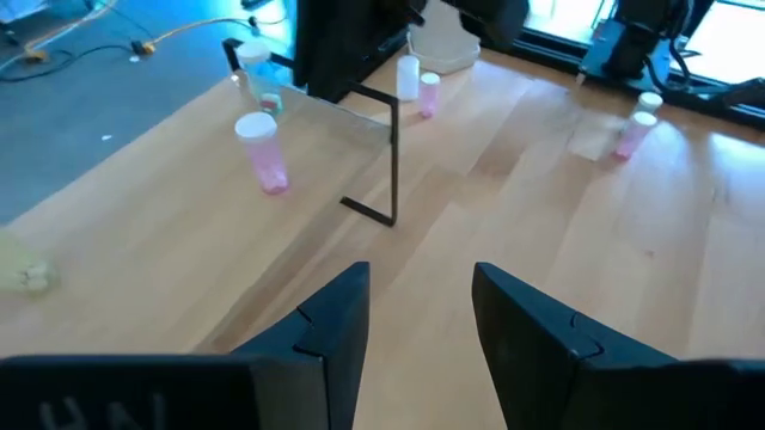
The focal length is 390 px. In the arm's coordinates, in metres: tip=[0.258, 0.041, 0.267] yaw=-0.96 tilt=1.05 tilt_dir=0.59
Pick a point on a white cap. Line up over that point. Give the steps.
White cap: at (254, 51)
Going straight down, the gripper lands: below the image
Gap right in the image ≈ -0.119 m
Gap up in the image ≈ 0.260 m
Image right, in the arm's axes = (cos(yaw), sin(yaw)) = (cos(-0.96), sin(-0.96)) = (0.574, -0.819)
Image up, in the arm's axes = (-sin(yaw), cos(yaw)) = (0.819, 0.574)
Move = gap right × image right + gap up × image up = -0.119 × (0.574, -0.819) + 0.260 × (0.819, 0.574) = (0.145, 0.247) m
Goal = tip + move = (0.258, 0.041) + (0.145, 0.247) = (0.403, 0.288) m
Length of the move = √(0.145² + 0.247²) = 0.286 m
Already lined up (within 0.02 m)? 0.286 ≥ 0.02, so no
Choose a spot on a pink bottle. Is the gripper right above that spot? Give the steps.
Pink bottle: at (256, 124)
Going straight down, the gripper lands: below the image
Gap right in the image ≈ -0.099 m
Gap up in the image ≈ 0.168 m
Image right, in the arm's axes = (cos(yaw), sin(yaw)) = (cos(-0.96), sin(-0.96)) = (0.574, -0.819)
Image up, in the arm's axes = (-sin(yaw), cos(yaw)) = (0.819, 0.574)
Move = gap right × image right + gap up × image up = -0.099 × (0.574, -0.819) + 0.168 × (0.819, 0.574) = (0.081, 0.178) m
Goal = tip + move = (0.258, 0.041) + (0.081, 0.178) = (0.339, 0.219) m
Length of the move = √(0.081² + 0.178²) = 0.196 m
Lined up (within 0.02 m)? 0.196 ≥ 0.02, so no
